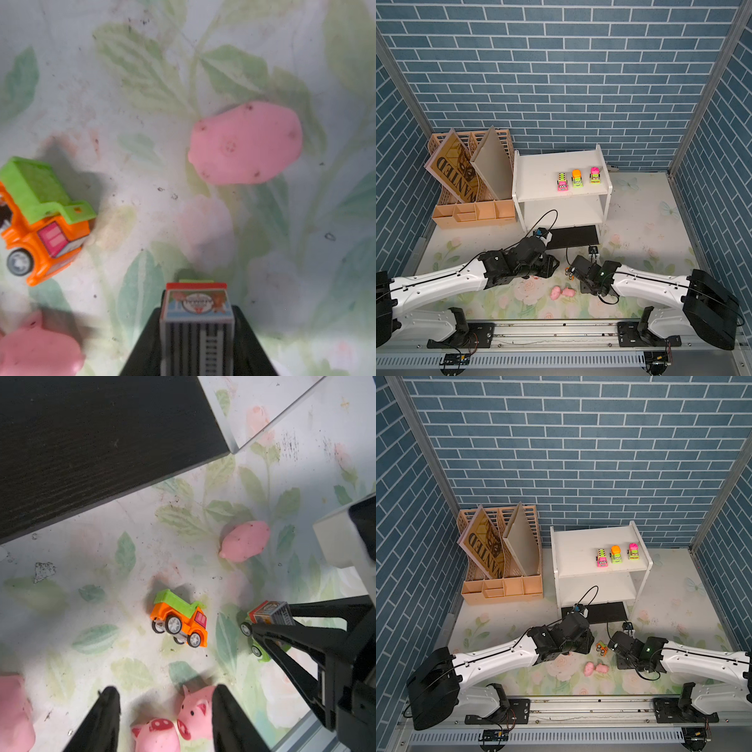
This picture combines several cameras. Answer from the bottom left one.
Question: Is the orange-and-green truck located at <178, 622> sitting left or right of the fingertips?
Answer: right

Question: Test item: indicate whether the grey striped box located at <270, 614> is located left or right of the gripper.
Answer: right

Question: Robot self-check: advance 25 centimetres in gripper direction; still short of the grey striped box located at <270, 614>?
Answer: nope

